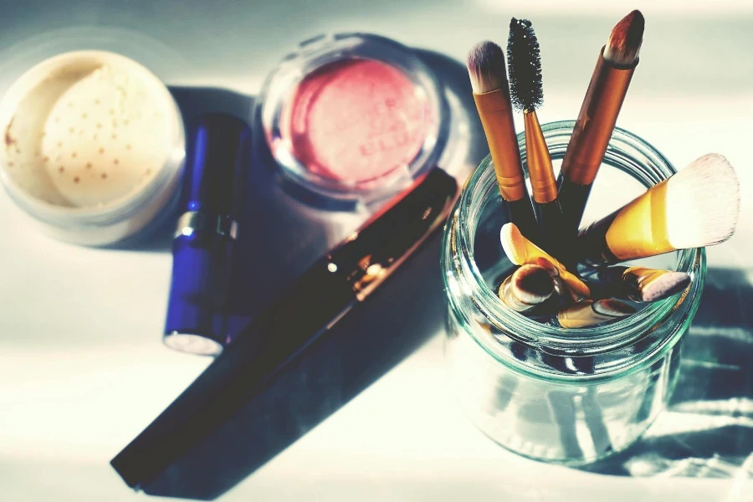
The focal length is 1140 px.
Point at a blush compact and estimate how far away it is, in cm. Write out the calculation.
Position in the image: (354, 117)
Endpoints: (258, 107), (448, 125)
Apparent size = sqrt((448 - 258)**2 + (125 - 107)**2) = 191 px
True size ~ 6.8 cm
Distance from the camera = focal length * true size / apparent size = 1140 * 6.8 / 191 = 40.6 cm
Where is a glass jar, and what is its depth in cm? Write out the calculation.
Position in the image: (552, 360)
Endpoints: (545, 126), (570, 463)
Apparent size = sqrt((570 - 545)**2 + (463 - 126)**2) = 338 px
True size ~ 9.6 cm
Distance from the camera = focal length * true size / apparent size = 1140 * 9.6 / 338 = 32.4 cm
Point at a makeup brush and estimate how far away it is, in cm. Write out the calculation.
Position in the image: (534, 135)
Endpoints: (517, 19), (554, 253)
Apparent size = sqrt((554 - 517)**2 + (253 - 19)**2) = 237 px
True size ~ 5.9 cm
Distance from the camera = focal length * true size / apparent size = 1140 * 5.9 / 237 = 28.4 cm
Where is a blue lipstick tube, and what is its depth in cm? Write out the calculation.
Position in the image: (207, 234)
Endpoints: (192, 353), (223, 114)
Apparent size = sqrt((223 - 192)**2 + (353 - 114)**2) = 241 px
True size ~ 8.0 cm
Distance from the camera = focal length * true size / apparent size = 1140 * 8.0 / 241 = 37.8 cm
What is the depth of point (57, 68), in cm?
39.7
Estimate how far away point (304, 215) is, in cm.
40.0
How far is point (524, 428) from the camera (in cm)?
36.2
